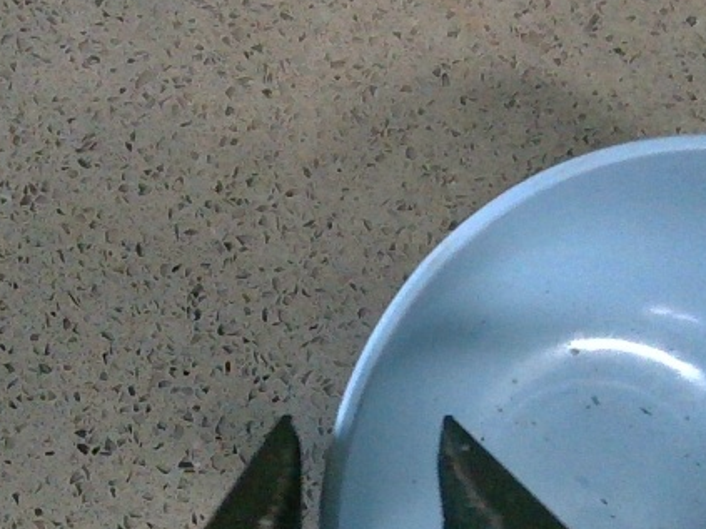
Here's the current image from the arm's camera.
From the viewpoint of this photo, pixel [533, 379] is 152 mm away.
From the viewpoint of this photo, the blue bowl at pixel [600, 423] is 154 mm away.
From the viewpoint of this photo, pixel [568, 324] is 150 mm away.
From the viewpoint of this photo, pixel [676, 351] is 155 mm away.
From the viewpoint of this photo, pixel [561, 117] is 180 mm away.
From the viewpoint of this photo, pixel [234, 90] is 165 mm away.
